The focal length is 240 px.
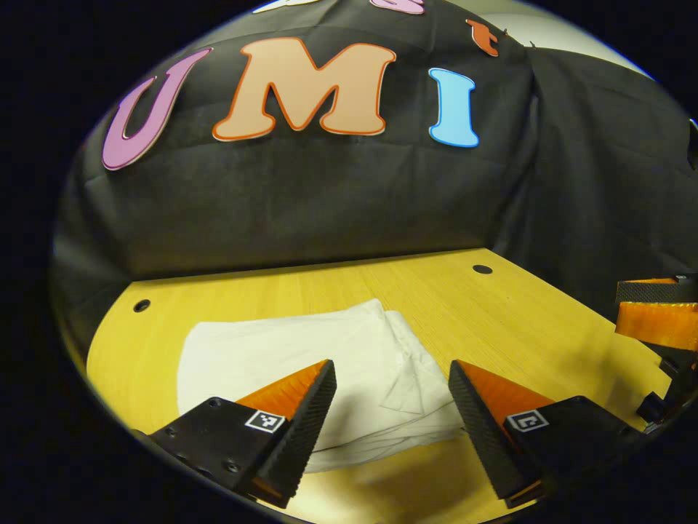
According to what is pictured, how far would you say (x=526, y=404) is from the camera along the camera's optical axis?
0.063 metres

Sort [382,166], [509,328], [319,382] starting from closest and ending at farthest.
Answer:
1. [319,382]
2. [509,328]
3. [382,166]

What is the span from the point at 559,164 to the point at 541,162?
6.8 centimetres

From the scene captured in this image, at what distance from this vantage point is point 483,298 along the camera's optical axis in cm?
39.3

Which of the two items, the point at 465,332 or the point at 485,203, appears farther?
the point at 485,203

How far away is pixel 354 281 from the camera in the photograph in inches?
18.53

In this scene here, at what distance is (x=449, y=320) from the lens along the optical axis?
1.131 ft

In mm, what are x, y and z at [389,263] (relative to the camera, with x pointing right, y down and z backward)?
(94, 5, -537)

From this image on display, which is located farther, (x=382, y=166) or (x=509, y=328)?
(x=382, y=166)

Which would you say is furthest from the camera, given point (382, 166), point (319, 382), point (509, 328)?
point (382, 166)

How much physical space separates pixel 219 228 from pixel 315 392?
16.88 inches

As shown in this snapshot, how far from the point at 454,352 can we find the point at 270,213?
0.419 meters

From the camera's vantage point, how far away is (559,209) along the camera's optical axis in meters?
0.500

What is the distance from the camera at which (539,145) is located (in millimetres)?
459

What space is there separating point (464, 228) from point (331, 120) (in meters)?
0.460

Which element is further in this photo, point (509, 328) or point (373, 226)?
point (373, 226)

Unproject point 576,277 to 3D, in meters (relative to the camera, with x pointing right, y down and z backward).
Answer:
(0.800, 0.061, -0.528)

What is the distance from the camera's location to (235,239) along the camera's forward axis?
0.441m

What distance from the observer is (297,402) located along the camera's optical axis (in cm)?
9.2

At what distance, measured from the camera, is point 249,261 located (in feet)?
1.572

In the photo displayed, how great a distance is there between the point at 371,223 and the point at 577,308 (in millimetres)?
538

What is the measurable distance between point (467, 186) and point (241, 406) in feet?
2.052

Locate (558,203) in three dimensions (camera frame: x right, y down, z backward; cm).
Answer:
(65.2, -22.6, -49.6)
